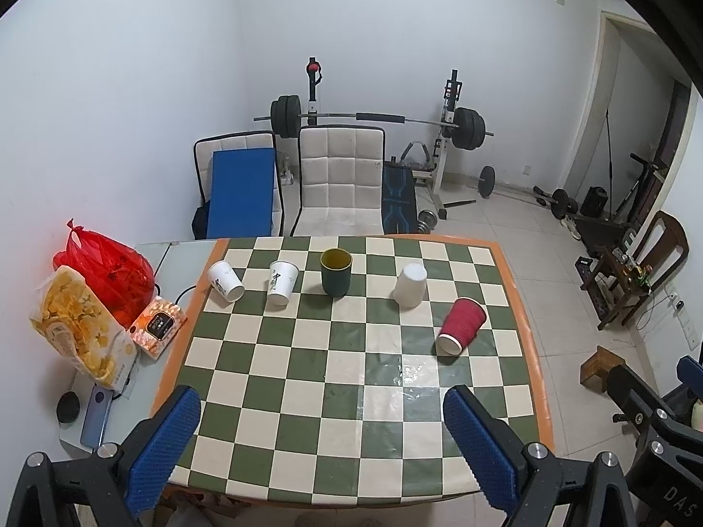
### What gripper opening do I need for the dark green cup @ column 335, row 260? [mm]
I'd estimate 65 mm.

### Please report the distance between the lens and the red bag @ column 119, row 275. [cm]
I'd estimate 61.6 cm.

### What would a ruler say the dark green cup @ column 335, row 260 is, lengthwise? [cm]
My estimate is 11.3 cm.

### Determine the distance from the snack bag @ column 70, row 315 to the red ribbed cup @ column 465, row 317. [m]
About 0.797 m apart.

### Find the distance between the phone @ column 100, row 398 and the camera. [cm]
About 54.3 cm from the camera.

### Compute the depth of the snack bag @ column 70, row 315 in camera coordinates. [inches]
The camera is 16.6 in from the snack bag @ column 70, row 315.

